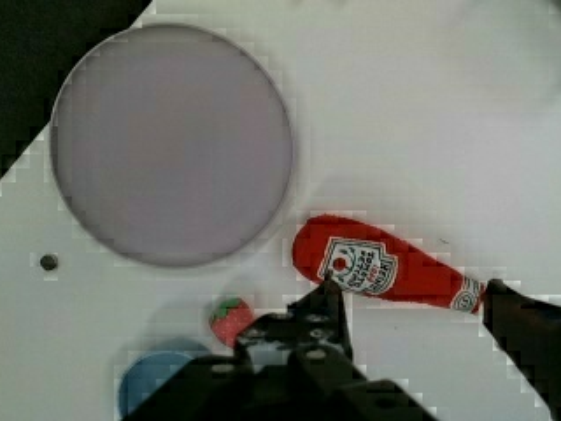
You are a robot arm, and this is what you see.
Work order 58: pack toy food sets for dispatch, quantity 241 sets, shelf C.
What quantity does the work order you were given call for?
241 sets
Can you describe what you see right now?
I see a white surface with a round grey plate-like item, a red ketchup-bottle-shaped object with a white label, a small strawberry and part of a round blue item, with dark gripper parts at the bottom and right.
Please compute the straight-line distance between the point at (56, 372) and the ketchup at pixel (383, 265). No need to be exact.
Just about 34 centimeters.
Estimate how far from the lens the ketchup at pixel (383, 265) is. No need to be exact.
That's 53 centimeters.
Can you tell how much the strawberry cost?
No, I can't tell its price from the photo.
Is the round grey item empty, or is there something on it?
It looks empty, with nothing on it.
